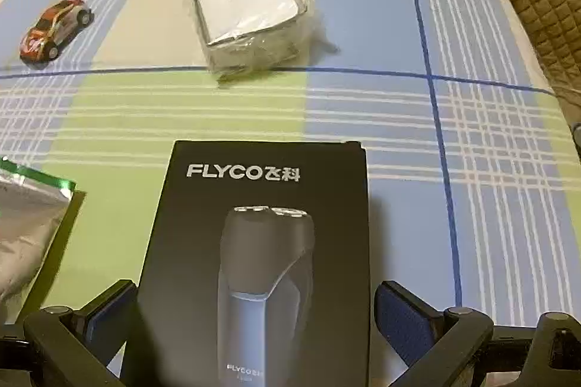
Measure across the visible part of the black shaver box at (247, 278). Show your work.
Actual span ~ 6.8 cm
Edges: (141, 277), (369, 280)
Span in the image = sqrt((369 - 141)**2 + (280 - 277)**2) = 228 px
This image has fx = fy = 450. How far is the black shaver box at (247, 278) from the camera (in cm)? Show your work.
Depth = focal length * actual span / span in the image = 450 * 6.8 / 228 = 13.4 cm
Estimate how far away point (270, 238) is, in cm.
13.2
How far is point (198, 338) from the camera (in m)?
0.118
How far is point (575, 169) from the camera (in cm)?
21.0
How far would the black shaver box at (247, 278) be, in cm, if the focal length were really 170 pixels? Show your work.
Depth = focal length * actual span / span in the image = 170 * 6.8 / 228 = 5.1 cm
